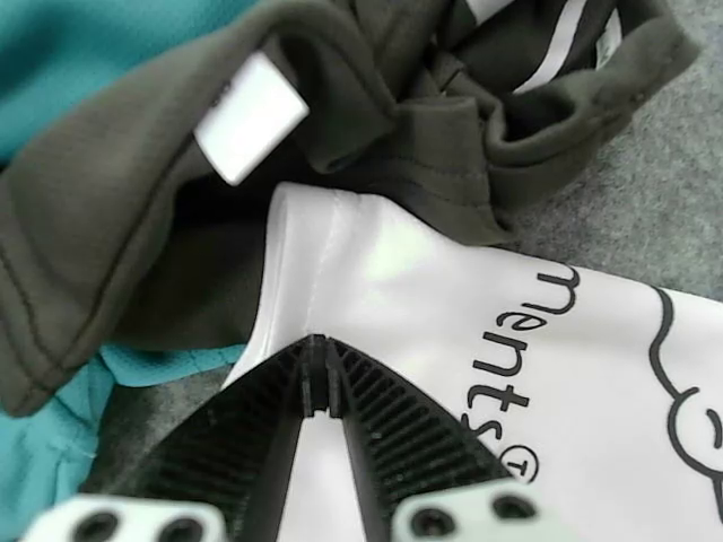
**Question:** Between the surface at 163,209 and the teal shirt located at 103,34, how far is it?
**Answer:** 44 millimetres

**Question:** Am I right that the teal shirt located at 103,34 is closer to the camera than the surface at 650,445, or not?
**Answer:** Yep

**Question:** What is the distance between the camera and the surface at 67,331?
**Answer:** 89 millimetres

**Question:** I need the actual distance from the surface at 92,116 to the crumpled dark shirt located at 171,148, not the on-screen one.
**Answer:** 14 millimetres

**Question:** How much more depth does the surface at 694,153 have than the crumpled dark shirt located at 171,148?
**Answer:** 79 millimetres

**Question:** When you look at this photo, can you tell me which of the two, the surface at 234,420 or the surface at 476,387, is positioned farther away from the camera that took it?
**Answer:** The surface at 476,387

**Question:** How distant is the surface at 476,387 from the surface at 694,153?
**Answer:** 96 millimetres

